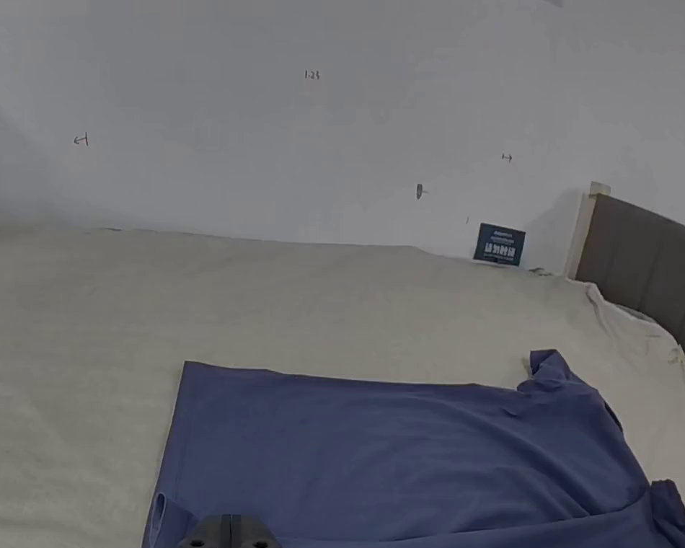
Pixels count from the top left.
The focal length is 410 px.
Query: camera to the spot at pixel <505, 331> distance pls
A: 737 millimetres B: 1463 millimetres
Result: A: 737 millimetres
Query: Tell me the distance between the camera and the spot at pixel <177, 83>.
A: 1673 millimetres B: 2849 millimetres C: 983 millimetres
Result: C: 983 millimetres
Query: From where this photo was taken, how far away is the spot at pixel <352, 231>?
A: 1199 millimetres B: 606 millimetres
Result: A: 1199 millimetres
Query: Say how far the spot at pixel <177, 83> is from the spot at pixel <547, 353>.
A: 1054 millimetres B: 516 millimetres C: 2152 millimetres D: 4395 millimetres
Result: A: 1054 millimetres
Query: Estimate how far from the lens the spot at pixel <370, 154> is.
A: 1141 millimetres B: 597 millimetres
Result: A: 1141 millimetres
